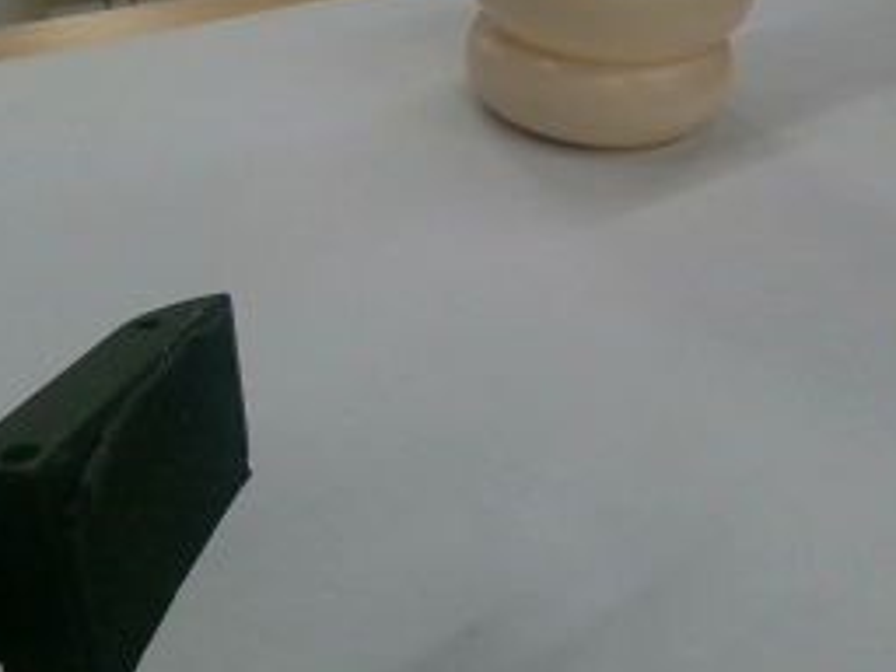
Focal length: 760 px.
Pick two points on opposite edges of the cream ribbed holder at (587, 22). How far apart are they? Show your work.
Real size ≈ 9.6 cm
Edge pixels: (474, 22), (740, 22)
Size in the image = 740 − 474 = 266 px
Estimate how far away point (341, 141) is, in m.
0.278
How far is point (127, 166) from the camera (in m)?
0.258
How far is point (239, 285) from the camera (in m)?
0.213
